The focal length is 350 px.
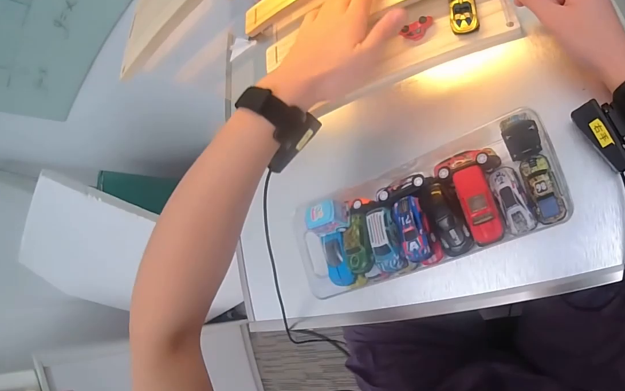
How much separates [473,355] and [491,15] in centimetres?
44.1

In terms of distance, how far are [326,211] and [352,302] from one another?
0.126m

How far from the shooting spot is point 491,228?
0.886ft

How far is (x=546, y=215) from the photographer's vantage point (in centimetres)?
25.7

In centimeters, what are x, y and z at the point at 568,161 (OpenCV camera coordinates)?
(23.2, -3.7, 26.3)

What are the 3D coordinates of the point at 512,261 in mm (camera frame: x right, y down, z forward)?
(187, 62, 291)

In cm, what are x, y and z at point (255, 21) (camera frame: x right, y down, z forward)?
(-8.9, -22.8, 42.7)

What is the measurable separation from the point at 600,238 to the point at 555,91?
15.3 cm

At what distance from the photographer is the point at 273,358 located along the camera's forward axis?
1.458 metres

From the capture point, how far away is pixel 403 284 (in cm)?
35.7

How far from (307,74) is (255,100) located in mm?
51

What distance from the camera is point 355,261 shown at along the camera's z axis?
0.350 m

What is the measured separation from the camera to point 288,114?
310 mm

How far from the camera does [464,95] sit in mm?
343

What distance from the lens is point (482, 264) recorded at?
1.013 ft

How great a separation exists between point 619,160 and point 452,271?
19.6 centimetres

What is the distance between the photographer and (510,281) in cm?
29.0
